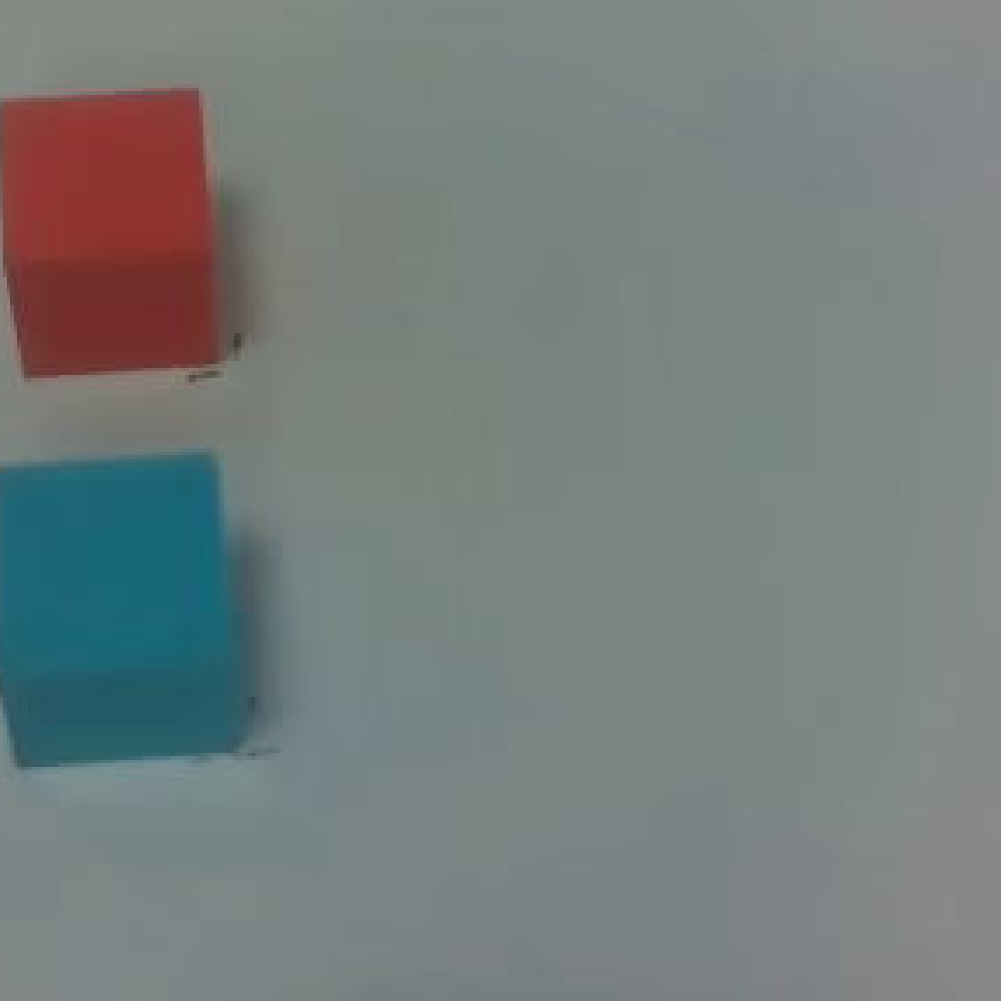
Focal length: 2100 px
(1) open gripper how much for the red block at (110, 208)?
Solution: approx. 39 mm
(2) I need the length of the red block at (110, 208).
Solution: approx. 55 mm
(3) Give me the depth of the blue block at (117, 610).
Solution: approx. 357 mm
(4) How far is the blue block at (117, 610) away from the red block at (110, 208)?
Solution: approx. 87 mm
